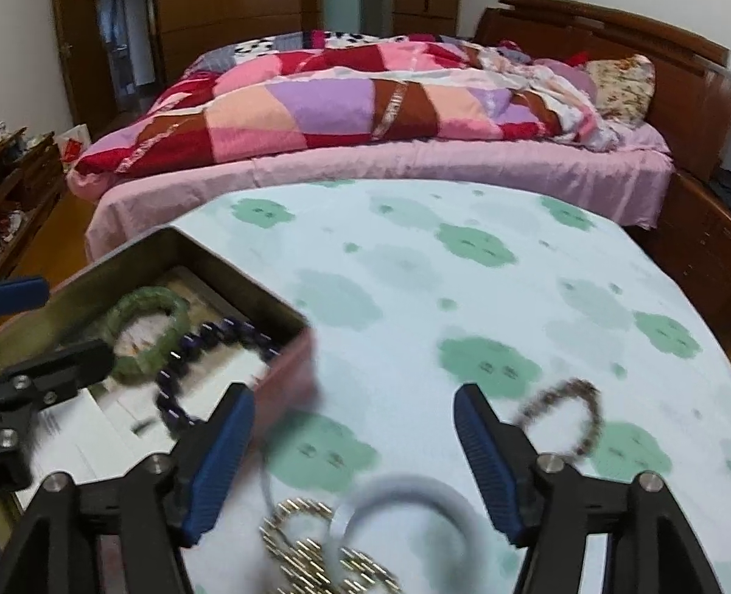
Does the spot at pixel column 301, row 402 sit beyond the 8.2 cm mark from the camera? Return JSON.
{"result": true}
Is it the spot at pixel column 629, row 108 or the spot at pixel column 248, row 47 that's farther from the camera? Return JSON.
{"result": "spot at pixel column 248, row 47"}
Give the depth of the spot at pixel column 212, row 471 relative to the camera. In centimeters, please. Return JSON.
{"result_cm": 7.6}
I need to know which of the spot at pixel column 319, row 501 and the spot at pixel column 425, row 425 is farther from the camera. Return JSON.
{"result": "spot at pixel column 425, row 425"}
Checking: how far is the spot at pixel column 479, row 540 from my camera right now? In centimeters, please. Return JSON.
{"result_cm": 14.3}
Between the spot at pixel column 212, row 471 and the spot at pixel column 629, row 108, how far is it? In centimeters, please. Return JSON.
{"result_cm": 169.4}
